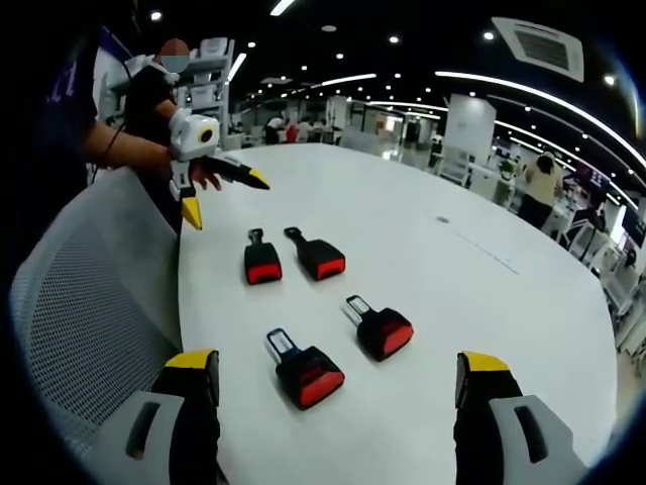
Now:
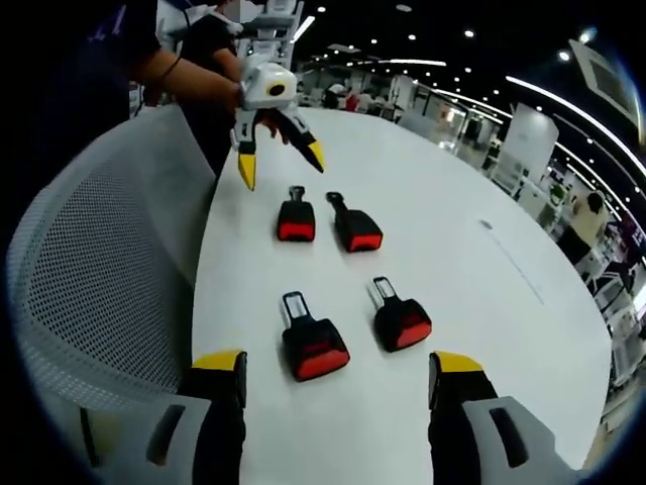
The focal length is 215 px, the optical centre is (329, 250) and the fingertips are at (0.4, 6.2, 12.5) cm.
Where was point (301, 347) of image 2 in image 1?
[296, 377]
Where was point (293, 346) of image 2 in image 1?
[288, 378]
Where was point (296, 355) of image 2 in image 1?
[293, 386]
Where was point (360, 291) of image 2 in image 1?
[337, 313]
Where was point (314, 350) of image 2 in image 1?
[309, 377]
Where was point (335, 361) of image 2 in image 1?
[332, 382]
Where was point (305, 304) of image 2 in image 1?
[289, 338]
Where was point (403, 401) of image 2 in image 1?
[407, 402]
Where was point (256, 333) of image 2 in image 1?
[250, 376]
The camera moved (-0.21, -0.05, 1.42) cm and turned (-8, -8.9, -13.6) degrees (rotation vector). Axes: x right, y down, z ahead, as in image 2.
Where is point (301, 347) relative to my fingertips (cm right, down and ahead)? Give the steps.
Same point in image 1: (296, 377)
Lens distortion: too large to triangulate
Depth ≈ 16.3 cm
Right of the camera ≈ -2.3 cm
Down from the camera ≈ 8.0 cm
From the fingertips = (right, down, depth) − fingertips = (-2.3, 8.0, 16.3) − (0.4, 6.2, 12.5) = (-2.7, 1.8, 3.8) cm
Between the fingers? no
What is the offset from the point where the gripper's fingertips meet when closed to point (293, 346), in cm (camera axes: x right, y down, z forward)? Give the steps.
Same point in image 1: (288, 378)
Lens distortion: too large to triangulate
Depth ≈ 16.6 cm
Right of the camera ≈ -3.0 cm
Down from the camera ≈ 8.1 cm
From the fingertips = (right, down, depth) − fingertips = (-3.0, 8.1, 16.6) − (0.4, 6.2, 12.5) = (-3.4, 1.9, 4.1) cm
Between the fingers? no
